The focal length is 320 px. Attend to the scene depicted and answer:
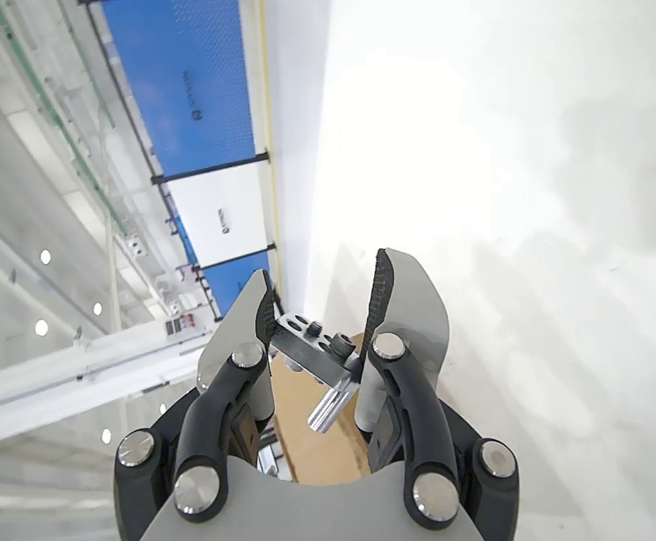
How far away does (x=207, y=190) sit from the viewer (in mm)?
3239

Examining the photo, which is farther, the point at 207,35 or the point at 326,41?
the point at 207,35

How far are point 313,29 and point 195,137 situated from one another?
1659mm

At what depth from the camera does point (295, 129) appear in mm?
2276

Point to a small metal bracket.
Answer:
[317, 350]

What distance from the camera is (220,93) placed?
8.565ft

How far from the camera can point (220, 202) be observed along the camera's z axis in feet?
11.15

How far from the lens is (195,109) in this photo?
262.8 centimetres

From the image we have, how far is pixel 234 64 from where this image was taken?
2493 mm

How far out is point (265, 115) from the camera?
290.7cm

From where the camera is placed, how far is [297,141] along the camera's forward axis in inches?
91.61

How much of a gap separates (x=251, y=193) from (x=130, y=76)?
147.3cm

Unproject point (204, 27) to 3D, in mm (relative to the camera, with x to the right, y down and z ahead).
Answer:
(-912, -1763, 2236)

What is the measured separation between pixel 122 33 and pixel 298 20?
1.29m

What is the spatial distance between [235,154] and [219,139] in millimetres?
218

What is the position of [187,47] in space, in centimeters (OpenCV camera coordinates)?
(-105.5, -164.7, 228.0)
